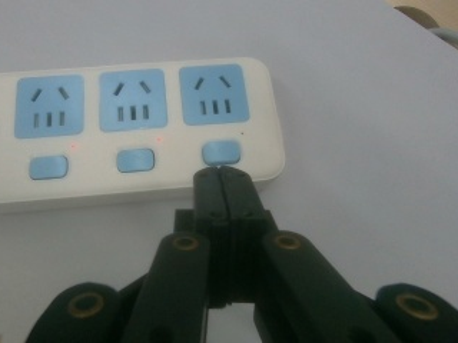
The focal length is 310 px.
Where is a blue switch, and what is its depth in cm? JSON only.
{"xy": [221, 152], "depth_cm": 15.2}
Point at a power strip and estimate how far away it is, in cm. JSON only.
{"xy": [110, 132], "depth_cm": 15.4}
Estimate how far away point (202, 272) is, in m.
0.063
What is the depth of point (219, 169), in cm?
12.5
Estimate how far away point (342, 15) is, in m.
0.215
